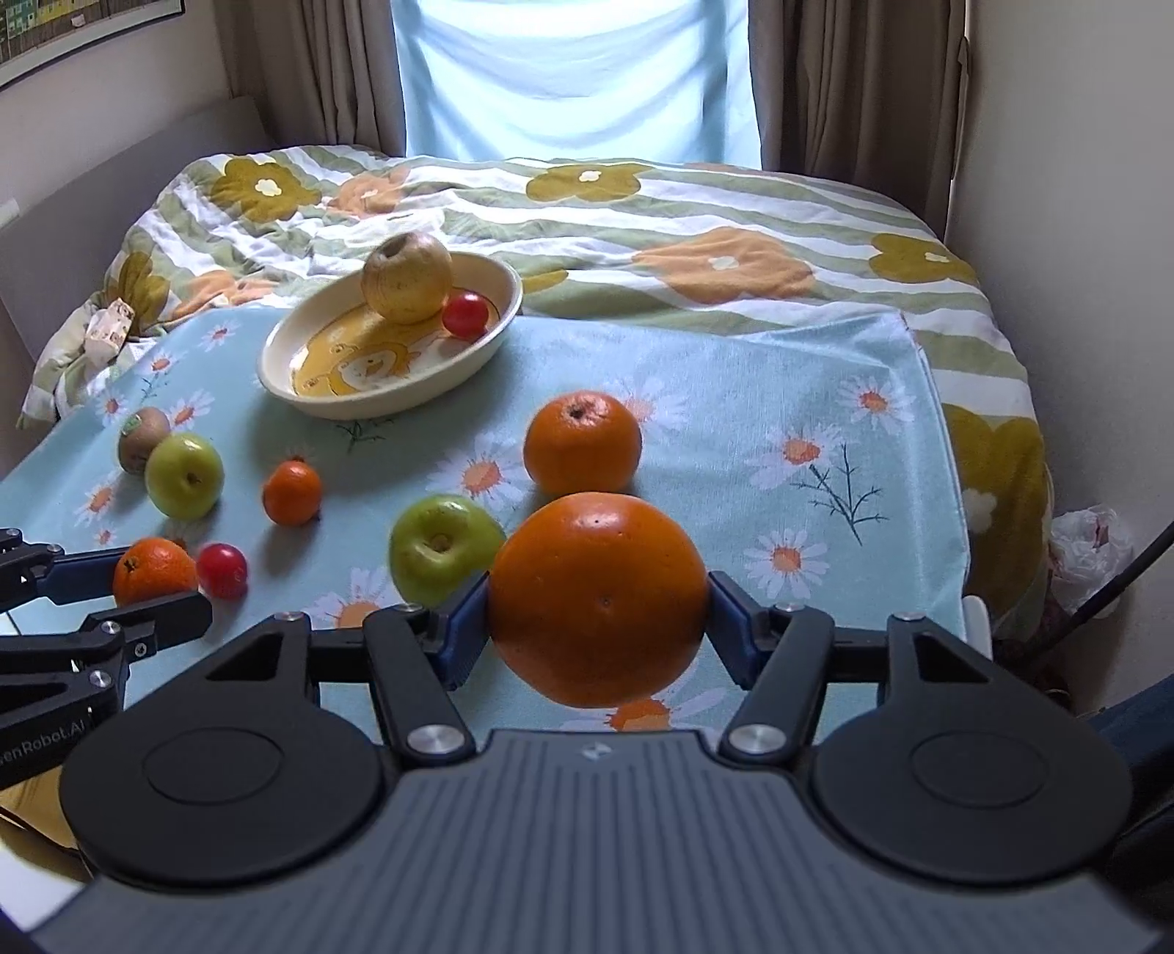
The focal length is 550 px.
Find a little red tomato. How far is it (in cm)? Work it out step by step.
Location: (467, 312)
Edge pixels: (458, 338), (473, 292)
Size in the image = sqrt((473 - 458)**2 + (338 - 292)**2) = 48 px
Physical size ~ 3.4 cm
Depth = focal length * physical size / size in the image = 550 * 3.4 / 48 = 39.0 cm
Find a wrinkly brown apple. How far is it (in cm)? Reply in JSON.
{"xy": [409, 269], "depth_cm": 35.2}
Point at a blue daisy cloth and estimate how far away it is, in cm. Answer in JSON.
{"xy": [797, 452], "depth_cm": 28.6}
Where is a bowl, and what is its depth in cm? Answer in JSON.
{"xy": [332, 359], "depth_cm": 37.3}
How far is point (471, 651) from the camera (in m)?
0.107
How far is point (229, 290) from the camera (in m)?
0.940
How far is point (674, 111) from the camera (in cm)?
134.1
